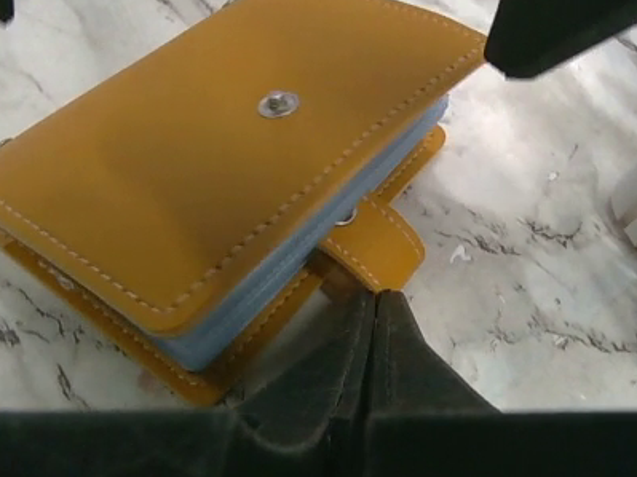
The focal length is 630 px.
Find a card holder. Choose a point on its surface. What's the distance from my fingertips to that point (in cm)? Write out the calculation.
Where the fingertips would meet: at (379, 308), depth ≈ 14.9 cm
Card holder: at (165, 189), depth ≈ 11.4 cm
Ahead = object depth - fingertip depth = 11.4 - 14.9 = -3.5 cm
Right of the fingertips ≈ -3.8 cm
Down from the fingertips ≈ -2.6 cm
Total distance = √(ahead² + right² + down²) = √((-3.5)² + (-3.8)² + (-2.6)²) = 5.8 cm
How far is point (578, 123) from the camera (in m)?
0.21
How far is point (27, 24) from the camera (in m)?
0.17
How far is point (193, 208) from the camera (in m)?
0.11
